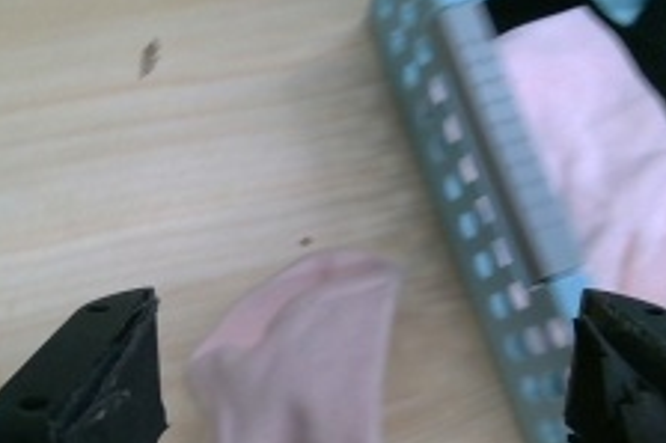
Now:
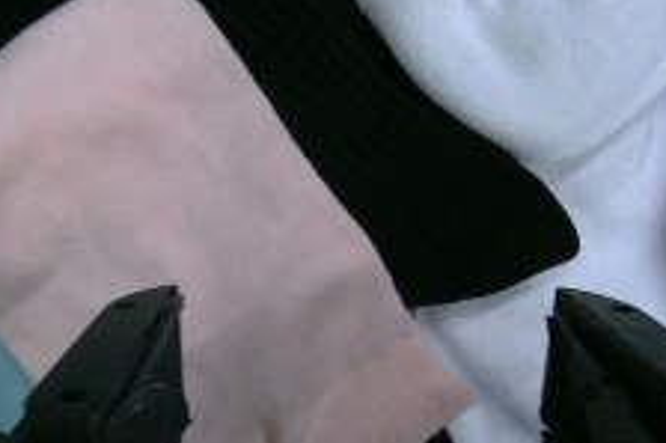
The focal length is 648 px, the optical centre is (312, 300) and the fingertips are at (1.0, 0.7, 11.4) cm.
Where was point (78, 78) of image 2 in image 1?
[546, 50]
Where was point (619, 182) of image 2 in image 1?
out of view
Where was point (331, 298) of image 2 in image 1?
out of view
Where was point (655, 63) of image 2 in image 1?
out of view
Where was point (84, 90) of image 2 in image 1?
[549, 56]
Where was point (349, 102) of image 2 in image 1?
out of view
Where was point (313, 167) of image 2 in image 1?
[657, 116]
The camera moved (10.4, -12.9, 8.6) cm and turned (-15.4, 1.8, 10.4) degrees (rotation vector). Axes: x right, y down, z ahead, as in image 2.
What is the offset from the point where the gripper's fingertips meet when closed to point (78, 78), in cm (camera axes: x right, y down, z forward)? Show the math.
In image 1: (546, 50)
Lens distortion: small
Corrected for the turn = (546, 50) rotated by (15.4, -1.8, -10.4) degrees = (487, -220)
Parallax in x = 487 - 78 = 409 px
Pixels from centre = 487 - 312 = 175 px
Depth = (focal length * move right - pixels from centre * move ahead) / parallax = (648 * 10.4 - 175 * 8.6) / 409 = (6739.2 - 1505) / 409 = 5234.2 / 409 = 12.8 cm
Right of the camera = (x - centre x) * depth / focal length = (78 - 312) * 12.8 / 648 = -4.6 cm
Down from the camera = (y - centre y) * depth / focal length = (78 - 300) * 12.8 / 648 = -4.4 cm
From the fingertips = (right, down, depth) - fingertips = (-4.6, -4.4, 12.8) - (1.0, 0.7, 11.4) = (-5.6, -5.1, 1.4) cm
Is that point where the fingertips would close? no
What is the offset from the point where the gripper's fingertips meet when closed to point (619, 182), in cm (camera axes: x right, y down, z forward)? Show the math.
In image 1: out of view, so can't triangulate
Depth: about 15.9 cm
Right of the camera = (x - centre x) * depth / focal length = (619 - 312) * 15.9 / 648 = 7.5 cm
Down from the camera = (y - centre y) * depth / focal length = (182 - 300) * 15.9 / 648 = -2.9 cm
From the fingertips = (right, down, depth) - fingertips = (7.5, -2.9, 15.9) - (1.0, 0.7, 11.4) = (6.5, -3.6, 4.5) cm
Is that point where the fingertips would close? no
